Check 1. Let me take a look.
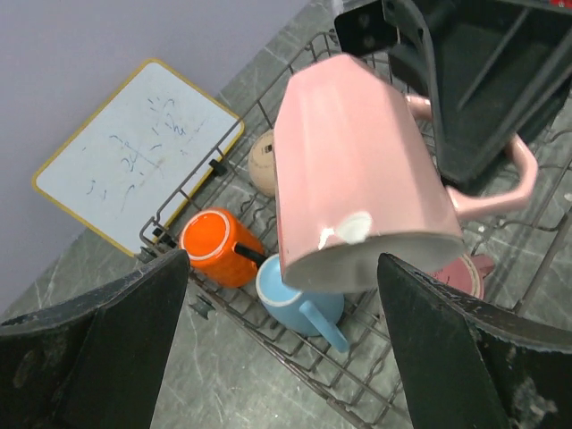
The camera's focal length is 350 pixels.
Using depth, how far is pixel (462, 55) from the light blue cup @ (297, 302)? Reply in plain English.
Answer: approx 250 mm
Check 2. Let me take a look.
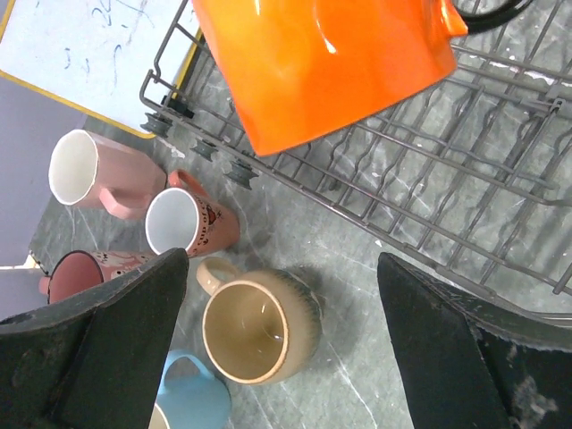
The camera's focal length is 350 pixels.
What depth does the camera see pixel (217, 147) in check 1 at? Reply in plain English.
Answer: Pixel (217, 147) in check 1 sits about 520 mm away.
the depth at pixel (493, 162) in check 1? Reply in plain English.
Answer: It's about 157 mm away.
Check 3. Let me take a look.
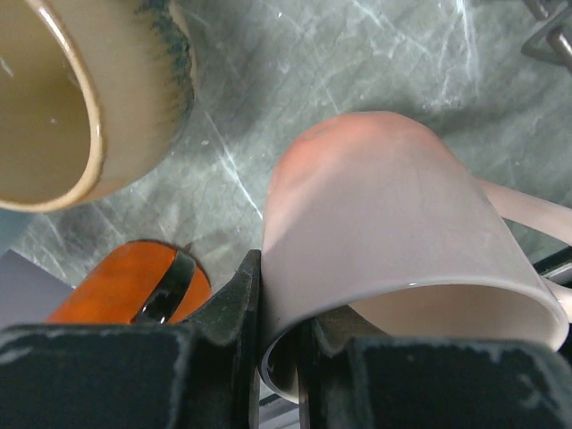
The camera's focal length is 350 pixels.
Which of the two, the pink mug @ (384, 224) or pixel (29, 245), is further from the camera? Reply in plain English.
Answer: Pixel (29, 245).
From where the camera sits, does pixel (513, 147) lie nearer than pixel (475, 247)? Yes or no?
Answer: No.
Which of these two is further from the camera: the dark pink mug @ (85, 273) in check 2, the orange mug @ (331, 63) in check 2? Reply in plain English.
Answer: The dark pink mug is further away.
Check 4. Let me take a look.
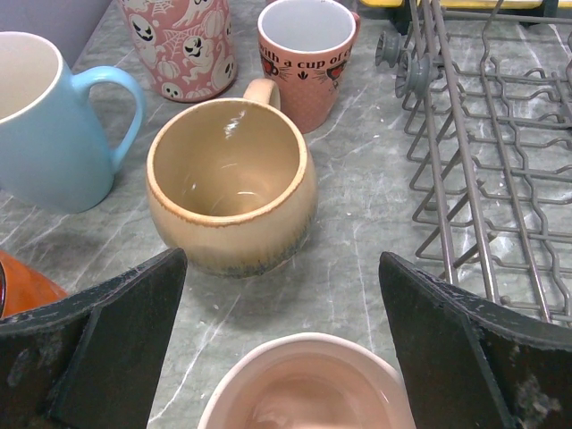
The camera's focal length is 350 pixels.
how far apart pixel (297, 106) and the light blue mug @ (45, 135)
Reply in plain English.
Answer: roughly 169 mm
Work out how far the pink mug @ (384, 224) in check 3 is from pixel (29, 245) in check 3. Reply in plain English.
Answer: About 285 mm.
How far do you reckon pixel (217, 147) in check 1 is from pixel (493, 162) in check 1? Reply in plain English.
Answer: They're about 419 mm apart.
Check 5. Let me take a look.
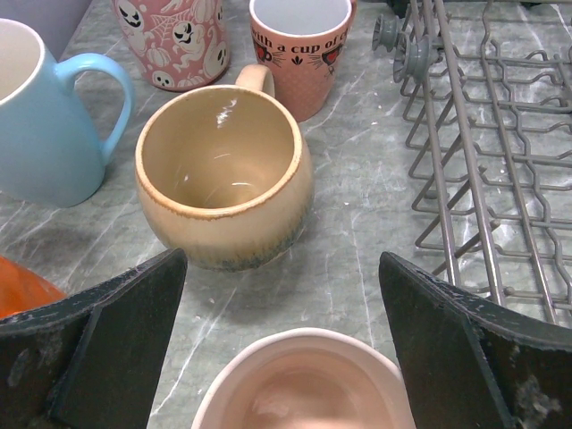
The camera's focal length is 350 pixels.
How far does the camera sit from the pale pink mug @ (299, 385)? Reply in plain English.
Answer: Estimated at 194 mm.
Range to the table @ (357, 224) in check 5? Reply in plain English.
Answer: The depth is 255 mm.
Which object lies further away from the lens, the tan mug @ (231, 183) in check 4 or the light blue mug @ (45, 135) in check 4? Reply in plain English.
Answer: The tan mug, it's more distant.
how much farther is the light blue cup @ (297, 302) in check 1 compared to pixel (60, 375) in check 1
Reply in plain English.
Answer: The light blue cup @ (297, 302) in check 1 is farther by 277 mm.
